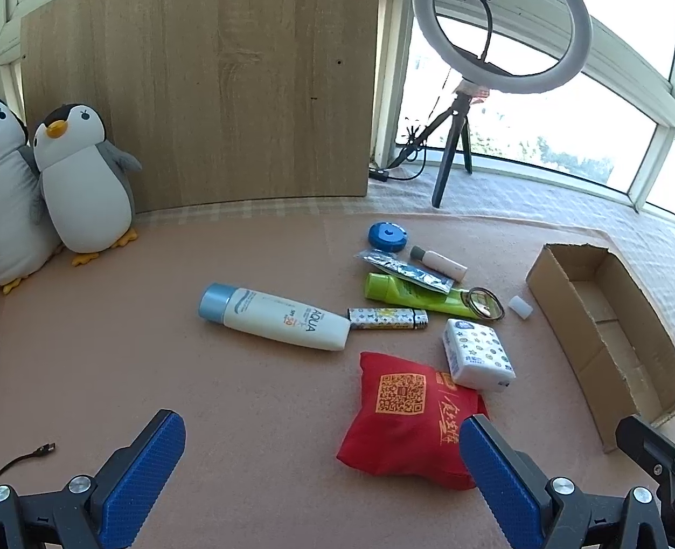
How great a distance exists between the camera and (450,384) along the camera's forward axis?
25.4cm

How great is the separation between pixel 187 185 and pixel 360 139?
26.6 cm

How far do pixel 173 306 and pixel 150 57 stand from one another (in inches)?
13.86

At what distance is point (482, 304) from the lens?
361 mm

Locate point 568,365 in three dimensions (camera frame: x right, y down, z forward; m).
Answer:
(0.275, 0.097, 0.311)

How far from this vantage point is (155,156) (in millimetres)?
420

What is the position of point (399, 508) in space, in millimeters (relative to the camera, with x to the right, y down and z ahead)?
(50, 177, 206)

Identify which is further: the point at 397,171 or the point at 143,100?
the point at 397,171

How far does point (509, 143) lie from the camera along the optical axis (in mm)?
659

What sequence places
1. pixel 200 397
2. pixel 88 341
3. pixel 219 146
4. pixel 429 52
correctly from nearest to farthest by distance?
pixel 200 397, pixel 88 341, pixel 219 146, pixel 429 52

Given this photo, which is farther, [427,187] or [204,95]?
[427,187]

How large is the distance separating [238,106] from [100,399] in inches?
15.73

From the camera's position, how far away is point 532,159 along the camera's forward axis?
69.1 cm

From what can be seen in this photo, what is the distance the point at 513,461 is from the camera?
0.072 meters

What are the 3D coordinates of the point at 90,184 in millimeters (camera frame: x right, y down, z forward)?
(-308, -126, 326)

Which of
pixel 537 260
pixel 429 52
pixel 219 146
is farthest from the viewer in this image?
pixel 429 52

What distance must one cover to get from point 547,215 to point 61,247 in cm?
87.3

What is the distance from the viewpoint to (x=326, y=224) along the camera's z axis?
0.453m

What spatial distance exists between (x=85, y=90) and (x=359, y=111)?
0.413 meters

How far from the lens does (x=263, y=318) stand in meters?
0.298

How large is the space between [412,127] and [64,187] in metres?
0.541

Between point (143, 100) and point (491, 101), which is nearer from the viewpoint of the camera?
point (143, 100)

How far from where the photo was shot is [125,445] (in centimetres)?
21.6
